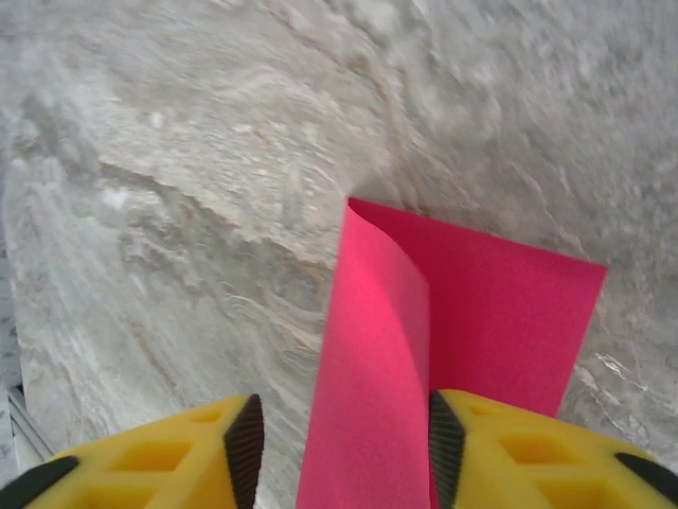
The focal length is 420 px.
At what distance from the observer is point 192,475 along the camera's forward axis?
0.061 meters

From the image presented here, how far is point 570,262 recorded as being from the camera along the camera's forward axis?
0.399 feet

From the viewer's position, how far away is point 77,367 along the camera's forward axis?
0.400 meters

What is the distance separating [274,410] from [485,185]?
6.21 inches

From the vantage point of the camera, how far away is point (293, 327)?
20.0cm

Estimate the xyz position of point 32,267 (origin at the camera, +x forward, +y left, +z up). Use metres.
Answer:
(0.443, 0.334, -0.014)

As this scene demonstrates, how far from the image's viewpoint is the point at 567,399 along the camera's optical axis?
5.03 inches

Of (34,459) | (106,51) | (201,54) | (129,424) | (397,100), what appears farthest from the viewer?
(34,459)

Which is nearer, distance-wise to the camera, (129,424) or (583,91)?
(583,91)

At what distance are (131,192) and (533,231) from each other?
10.09 inches

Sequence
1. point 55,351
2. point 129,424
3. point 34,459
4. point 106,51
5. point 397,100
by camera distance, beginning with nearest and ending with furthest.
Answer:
1. point 397,100
2. point 106,51
3. point 129,424
4. point 55,351
5. point 34,459

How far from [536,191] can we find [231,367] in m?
0.186

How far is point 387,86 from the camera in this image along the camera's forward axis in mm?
151

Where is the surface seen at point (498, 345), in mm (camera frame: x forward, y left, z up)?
(136, -52, -30)

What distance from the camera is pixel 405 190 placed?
153mm

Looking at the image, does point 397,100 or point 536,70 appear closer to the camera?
point 536,70

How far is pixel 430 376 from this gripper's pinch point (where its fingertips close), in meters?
0.070

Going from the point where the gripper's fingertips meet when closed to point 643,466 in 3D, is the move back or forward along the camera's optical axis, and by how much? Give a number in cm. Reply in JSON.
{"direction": "back", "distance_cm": 3.4}

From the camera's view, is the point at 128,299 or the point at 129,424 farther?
the point at 129,424

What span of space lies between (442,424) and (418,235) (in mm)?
76

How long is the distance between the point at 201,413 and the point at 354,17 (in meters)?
0.146

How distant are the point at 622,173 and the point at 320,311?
12.4 cm

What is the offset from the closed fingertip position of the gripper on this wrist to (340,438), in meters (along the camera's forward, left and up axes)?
(0.094, 0.001, -0.048)

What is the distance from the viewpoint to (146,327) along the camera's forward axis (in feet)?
0.971

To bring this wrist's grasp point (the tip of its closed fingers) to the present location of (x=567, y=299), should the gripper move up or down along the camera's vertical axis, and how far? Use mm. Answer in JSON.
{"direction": "up", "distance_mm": 22}

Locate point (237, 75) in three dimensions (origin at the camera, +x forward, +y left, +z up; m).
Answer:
(0.200, 0.050, 0.087)

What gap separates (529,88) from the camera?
12.2cm
